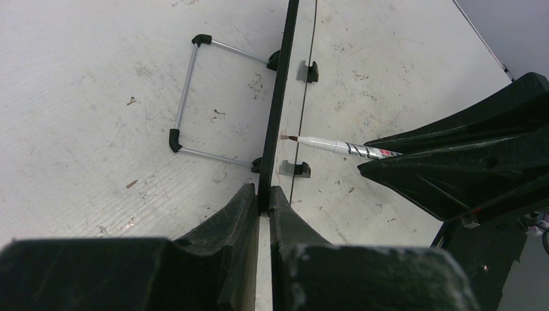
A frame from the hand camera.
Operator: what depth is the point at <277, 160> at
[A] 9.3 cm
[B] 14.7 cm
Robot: [B]
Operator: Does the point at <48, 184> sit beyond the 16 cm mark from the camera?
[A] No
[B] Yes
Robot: [B]
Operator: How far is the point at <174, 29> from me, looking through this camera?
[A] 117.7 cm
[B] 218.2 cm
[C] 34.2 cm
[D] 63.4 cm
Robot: [C]
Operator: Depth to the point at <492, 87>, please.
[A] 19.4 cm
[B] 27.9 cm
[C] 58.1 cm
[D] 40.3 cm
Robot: [C]
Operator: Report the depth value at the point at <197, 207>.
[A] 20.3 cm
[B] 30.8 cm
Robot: [B]
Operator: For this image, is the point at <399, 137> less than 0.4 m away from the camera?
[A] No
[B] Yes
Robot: [B]
